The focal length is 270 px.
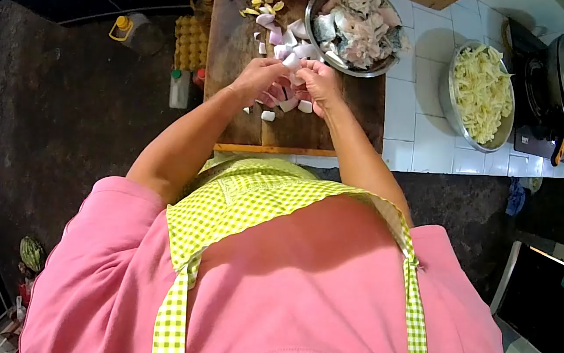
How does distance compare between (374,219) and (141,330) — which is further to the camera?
(374,219)

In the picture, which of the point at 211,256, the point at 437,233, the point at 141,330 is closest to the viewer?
the point at 141,330

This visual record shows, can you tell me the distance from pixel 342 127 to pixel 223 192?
26.2 centimetres

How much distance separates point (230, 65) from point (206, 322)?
1.649 ft

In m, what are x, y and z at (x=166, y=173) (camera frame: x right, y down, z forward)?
(-0.142, -0.003, 0.312)

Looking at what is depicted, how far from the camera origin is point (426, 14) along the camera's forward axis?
1.873 feet

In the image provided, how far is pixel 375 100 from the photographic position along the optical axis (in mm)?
565

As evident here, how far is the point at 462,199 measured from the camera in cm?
148.9

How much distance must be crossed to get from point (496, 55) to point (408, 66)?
0.289 metres

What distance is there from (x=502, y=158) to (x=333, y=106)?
737mm

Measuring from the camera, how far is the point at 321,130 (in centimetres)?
56.5

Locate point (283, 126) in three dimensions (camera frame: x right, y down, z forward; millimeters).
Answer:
(3, -102, 552)

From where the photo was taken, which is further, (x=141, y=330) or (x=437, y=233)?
(x=437, y=233)

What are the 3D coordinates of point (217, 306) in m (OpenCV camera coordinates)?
(-0.040, 0.082, 0.153)

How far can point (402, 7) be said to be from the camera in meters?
0.565

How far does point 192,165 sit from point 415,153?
0.551 metres

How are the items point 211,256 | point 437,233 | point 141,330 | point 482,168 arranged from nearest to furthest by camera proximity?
point 141,330
point 211,256
point 437,233
point 482,168

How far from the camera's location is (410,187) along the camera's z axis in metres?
1.445

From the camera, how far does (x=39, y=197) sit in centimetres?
130.1

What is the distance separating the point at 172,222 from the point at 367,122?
487 millimetres

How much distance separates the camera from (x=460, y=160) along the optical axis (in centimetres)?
66.6

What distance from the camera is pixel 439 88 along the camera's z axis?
61.6 cm
